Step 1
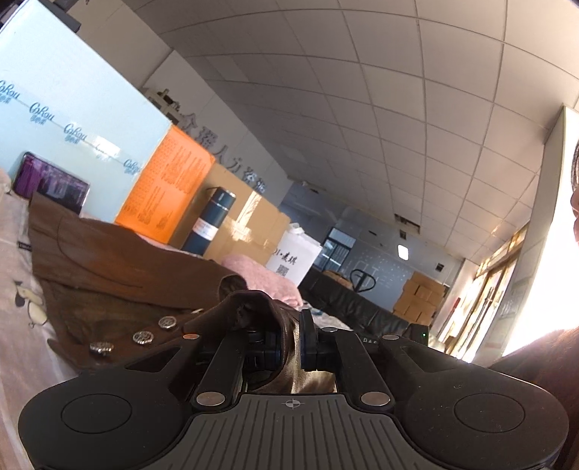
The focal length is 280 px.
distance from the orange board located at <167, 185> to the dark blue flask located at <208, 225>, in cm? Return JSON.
{"value_cm": 15.7}

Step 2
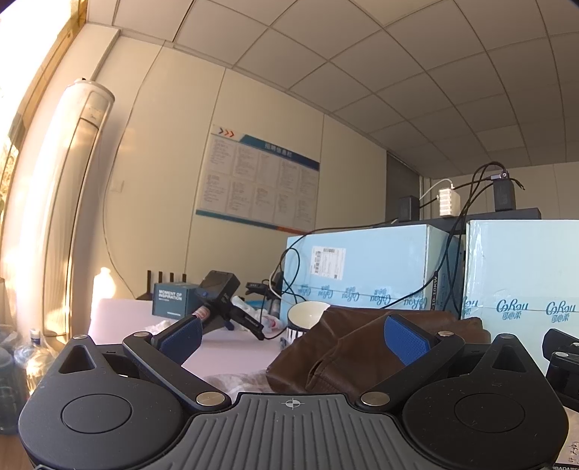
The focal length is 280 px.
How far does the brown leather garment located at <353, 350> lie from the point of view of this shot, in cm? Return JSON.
{"value_cm": 28.9}

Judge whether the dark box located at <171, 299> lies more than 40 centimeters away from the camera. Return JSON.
{"value": true}

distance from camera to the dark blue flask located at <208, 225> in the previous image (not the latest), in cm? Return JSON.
{"value_cm": 74.2}

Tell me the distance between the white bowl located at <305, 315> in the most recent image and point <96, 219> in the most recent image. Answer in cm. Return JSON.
{"value_cm": 169.9}

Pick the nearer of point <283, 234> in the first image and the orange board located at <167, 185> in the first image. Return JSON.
{"value": "orange board located at <167, 185> in the first image"}

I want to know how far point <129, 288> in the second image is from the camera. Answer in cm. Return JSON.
{"value_cm": 169.7}

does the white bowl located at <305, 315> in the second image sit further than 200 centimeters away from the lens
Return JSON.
{"value": false}

